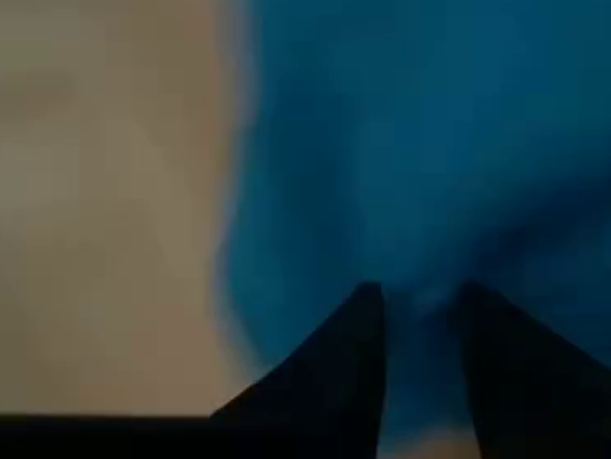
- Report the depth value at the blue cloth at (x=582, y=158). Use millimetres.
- 104 mm or so.
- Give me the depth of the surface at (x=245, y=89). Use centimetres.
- I'd say 15.5 cm.
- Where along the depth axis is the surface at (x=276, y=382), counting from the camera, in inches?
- Depth: 2.6 in.
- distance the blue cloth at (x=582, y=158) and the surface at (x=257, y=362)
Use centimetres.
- I get 10.8 cm.
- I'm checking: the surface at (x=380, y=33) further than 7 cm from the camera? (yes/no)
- Yes
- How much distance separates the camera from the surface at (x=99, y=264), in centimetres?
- It's roughly 21.0 cm from the lens.
